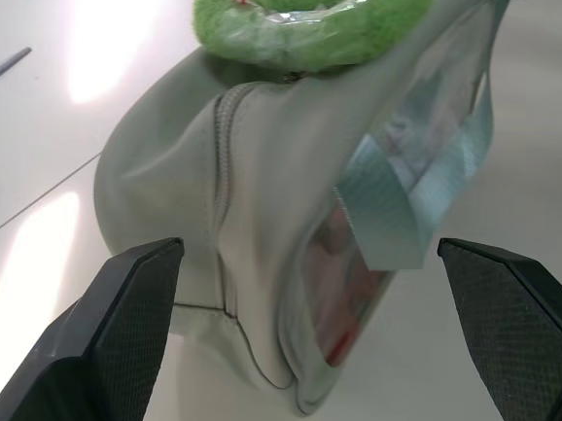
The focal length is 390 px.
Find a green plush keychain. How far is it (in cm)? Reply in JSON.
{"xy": [298, 30], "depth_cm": 11.0}
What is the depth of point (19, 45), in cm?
44.8
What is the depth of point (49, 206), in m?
0.296
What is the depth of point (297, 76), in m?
0.119
